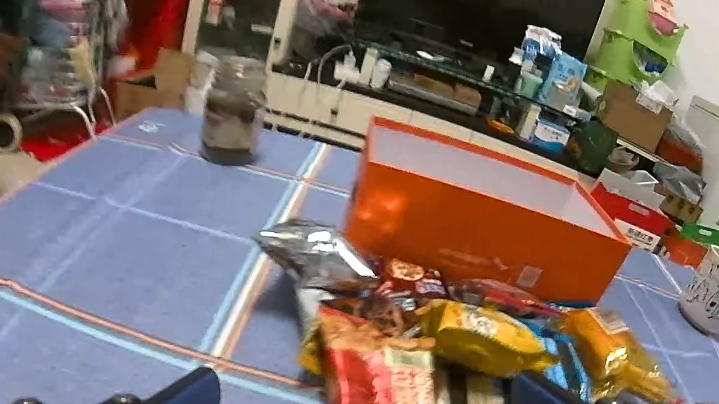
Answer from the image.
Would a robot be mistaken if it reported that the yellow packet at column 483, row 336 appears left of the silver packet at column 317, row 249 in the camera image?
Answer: yes
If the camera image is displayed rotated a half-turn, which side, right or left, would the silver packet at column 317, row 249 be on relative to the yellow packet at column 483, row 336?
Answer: right
